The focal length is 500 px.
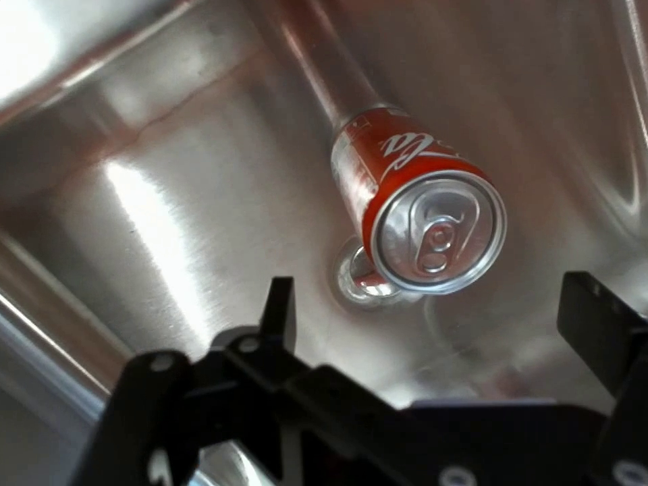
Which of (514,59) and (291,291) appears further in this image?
(514,59)

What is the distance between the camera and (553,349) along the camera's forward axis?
13.16 inches

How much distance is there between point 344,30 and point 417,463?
8.59 inches

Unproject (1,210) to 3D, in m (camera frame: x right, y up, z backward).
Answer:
(-0.167, 0.017, -0.260)

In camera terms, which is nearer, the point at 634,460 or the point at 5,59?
the point at 634,460

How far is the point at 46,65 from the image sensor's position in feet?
0.772

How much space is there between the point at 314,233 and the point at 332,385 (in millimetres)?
201

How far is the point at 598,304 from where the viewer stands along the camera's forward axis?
0.135 m

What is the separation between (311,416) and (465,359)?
0.281m

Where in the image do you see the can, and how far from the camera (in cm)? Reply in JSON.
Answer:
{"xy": [401, 152], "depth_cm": 19.9}

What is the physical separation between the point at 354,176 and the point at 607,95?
156 mm

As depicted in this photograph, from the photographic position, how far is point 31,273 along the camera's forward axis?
0.886ft

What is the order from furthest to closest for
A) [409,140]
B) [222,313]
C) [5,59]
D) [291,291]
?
[222,313], [5,59], [409,140], [291,291]

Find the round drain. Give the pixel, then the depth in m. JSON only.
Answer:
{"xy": [350, 274], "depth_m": 0.307}

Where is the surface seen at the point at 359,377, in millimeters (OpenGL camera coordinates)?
(25, -94, -343)

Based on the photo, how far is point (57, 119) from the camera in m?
0.246

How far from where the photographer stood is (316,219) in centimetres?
28.7

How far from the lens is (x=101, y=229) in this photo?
0.901 feet

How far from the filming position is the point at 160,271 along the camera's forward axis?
11.42 inches
